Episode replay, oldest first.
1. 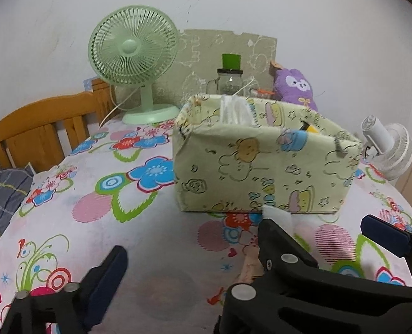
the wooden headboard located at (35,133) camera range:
22.9 inches
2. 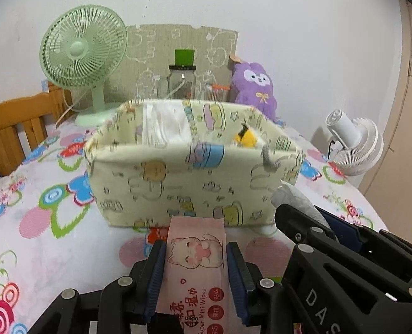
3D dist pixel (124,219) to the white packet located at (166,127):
4.1 inches
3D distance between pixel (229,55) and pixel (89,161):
23.5 inches
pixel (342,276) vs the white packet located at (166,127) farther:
the white packet located at (166,127)
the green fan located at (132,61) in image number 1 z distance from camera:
14.4 inches
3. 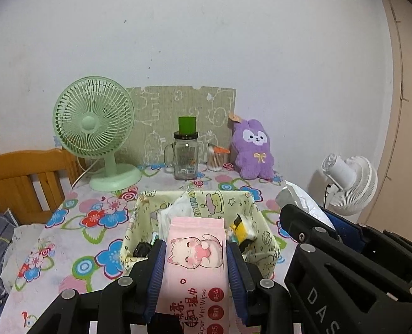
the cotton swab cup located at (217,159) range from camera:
25.2 inches
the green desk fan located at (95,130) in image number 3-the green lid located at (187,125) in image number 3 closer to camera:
the green desk fan
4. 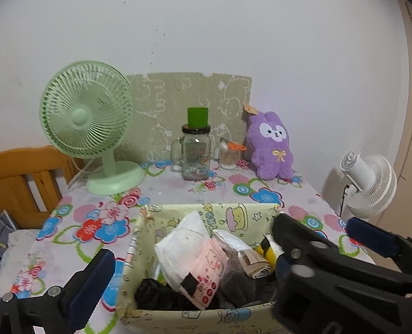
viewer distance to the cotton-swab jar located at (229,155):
21.9 inches
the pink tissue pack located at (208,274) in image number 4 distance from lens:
7.3 inches
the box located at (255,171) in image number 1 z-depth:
6.7 inches
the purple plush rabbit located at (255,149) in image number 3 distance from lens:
23.9 inches
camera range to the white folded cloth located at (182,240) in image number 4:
7.8 inches
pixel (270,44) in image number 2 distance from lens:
22.2 inches
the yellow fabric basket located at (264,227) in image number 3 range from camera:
9.9 inches
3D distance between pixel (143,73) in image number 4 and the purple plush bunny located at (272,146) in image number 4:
16.7 inches
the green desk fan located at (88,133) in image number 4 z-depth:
12.8 inches
